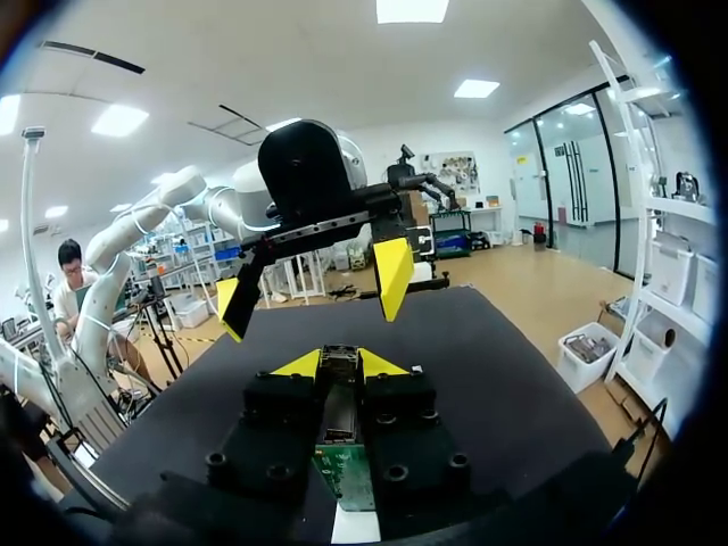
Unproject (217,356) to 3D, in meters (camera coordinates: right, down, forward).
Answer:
(-0.289, 0.207, 0.452)

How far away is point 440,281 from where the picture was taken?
233.0 cm

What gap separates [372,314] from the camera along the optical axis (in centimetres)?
56.6

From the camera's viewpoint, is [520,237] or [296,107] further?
[520,237]

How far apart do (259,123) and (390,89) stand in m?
1.940

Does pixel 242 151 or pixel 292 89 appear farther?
pixel 242 151

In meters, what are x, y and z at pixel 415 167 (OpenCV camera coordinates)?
(1.217, -1.710, 3.902)

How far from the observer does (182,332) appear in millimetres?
2337

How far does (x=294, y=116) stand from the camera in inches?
118.94

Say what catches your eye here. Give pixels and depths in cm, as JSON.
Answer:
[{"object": "optical module", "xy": [338, 402], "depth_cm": 9.7}]

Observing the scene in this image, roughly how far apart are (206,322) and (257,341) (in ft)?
8.806

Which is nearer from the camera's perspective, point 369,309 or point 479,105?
point 369,309

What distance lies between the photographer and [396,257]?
0.118 meters

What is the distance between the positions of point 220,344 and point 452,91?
386.0 cm

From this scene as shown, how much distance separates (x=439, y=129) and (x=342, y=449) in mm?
4720

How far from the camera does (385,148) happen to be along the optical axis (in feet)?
12.778

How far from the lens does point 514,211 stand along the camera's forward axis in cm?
376.1

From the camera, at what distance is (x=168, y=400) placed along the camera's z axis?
0.291 m
